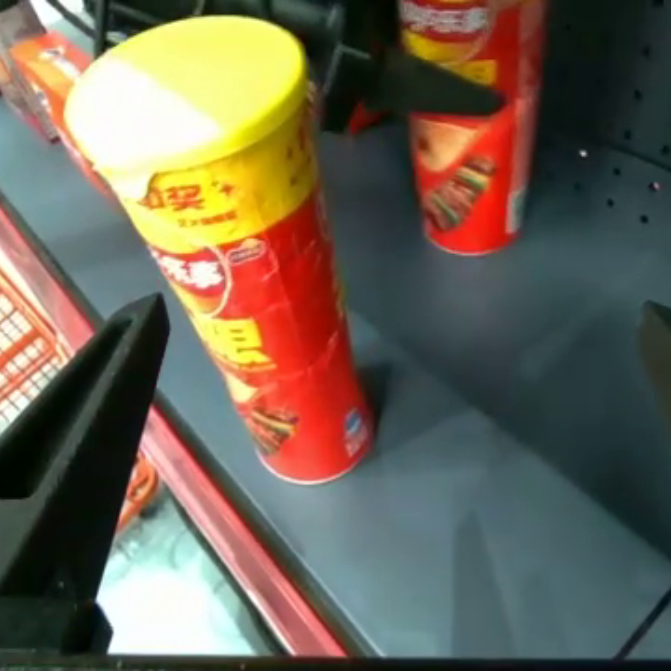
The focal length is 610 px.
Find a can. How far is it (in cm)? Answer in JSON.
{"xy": [479, 36], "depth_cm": 29.1}
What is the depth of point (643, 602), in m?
0.260
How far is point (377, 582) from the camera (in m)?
0.286
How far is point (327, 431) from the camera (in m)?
0.284
